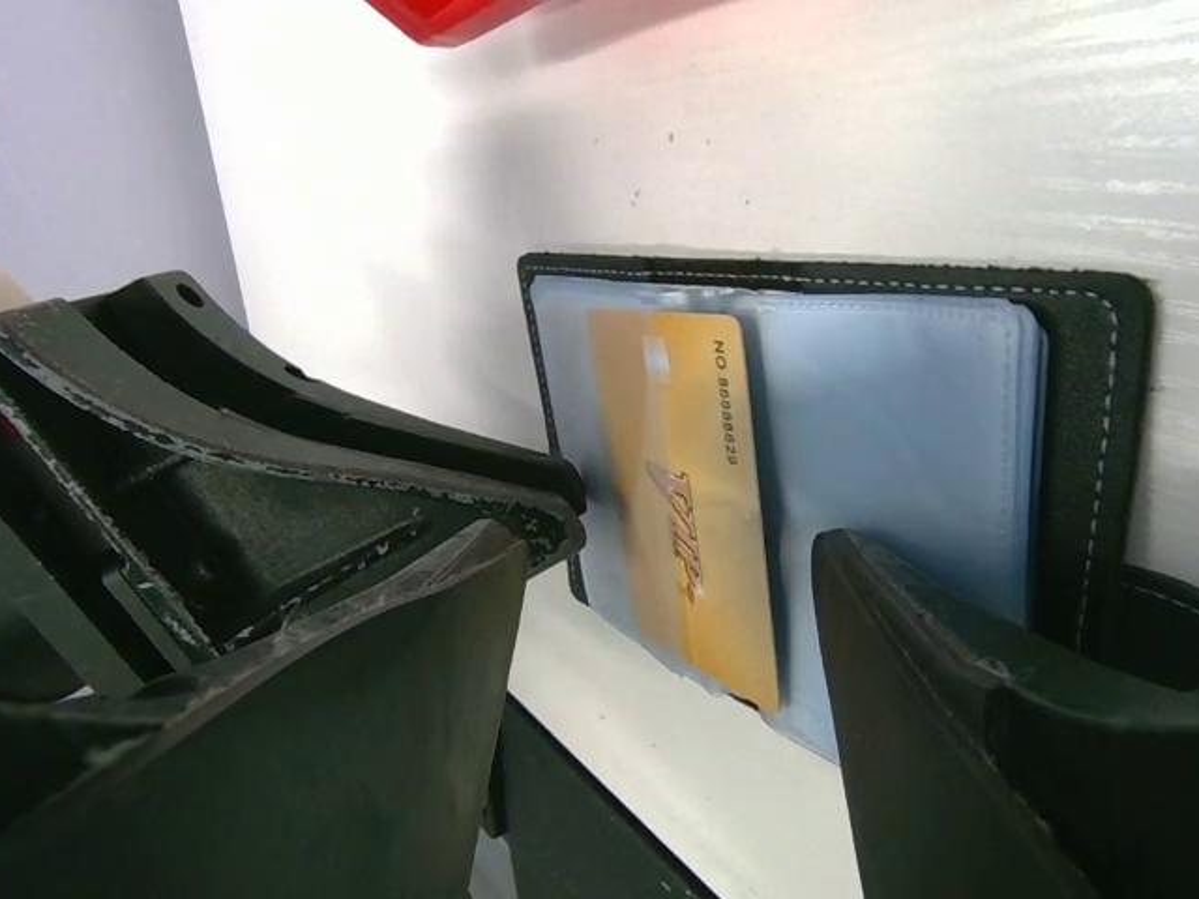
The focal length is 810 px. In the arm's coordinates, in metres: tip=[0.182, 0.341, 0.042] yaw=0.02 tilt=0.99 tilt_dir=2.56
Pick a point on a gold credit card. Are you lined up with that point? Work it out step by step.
Gold credit card: pixel (688, 506)
Where the gripper would land if it went straight down: (756, 511)
Error right in the picture ≈ -0.021 m
Error up in the picture ≈ -0.008 m
Picture right, in the arm's axes = (cos(yaw), sin(yaw)) = (cos(0.02), sin(0.02)) = (1.000, 0.020)
Picture up, in the arm's axes = (-sin(yaw), cos(yaw)) = (-0.020, 1.000)
Move = error right × picture right + error up × picture up = -0.021 × (1.000, 0.020) + (-0.008) × (-0.020, 1.000) = (-0.021, -0.008) m
Target = tip + move = (0.182, 0.341) + (-0.021, -0.008) = (0.161, 0.333) m
Length of the move = √((-0.021)² + (-0.008)²) = 0.022 m
Lined up (within 0.02 m)? 0.022 ≥ 0.02, so no
